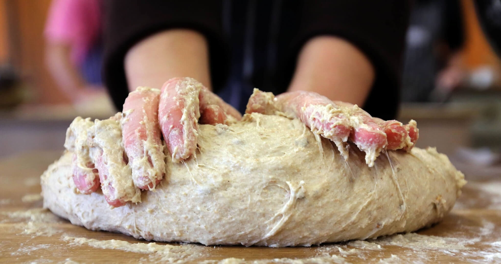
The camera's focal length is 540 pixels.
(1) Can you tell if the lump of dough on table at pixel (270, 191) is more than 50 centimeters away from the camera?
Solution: No
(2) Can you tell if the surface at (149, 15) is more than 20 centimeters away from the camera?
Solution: Yes
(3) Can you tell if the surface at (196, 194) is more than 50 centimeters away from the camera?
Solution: No
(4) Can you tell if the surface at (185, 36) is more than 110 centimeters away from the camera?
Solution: No
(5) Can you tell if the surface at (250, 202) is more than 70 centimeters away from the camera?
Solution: No
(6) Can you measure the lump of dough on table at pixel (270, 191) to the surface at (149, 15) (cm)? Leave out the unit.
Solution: 22.3
